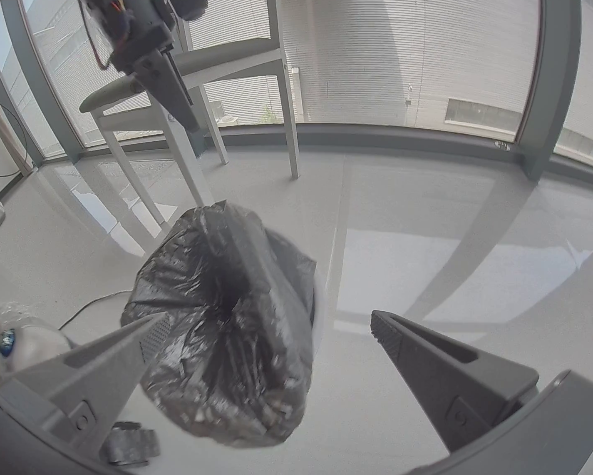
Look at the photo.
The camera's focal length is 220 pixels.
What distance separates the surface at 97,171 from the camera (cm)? It's about 96.5 centimetres away.
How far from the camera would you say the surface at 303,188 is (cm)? The surface at 303,188 sits about 68.0 centimetres away.
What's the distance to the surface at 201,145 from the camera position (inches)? That's 34.1 inches.
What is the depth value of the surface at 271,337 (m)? It's 0.186 metres away.
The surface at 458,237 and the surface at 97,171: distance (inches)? Somewhere around 70.5 inches.
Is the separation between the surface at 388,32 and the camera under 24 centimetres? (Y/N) N
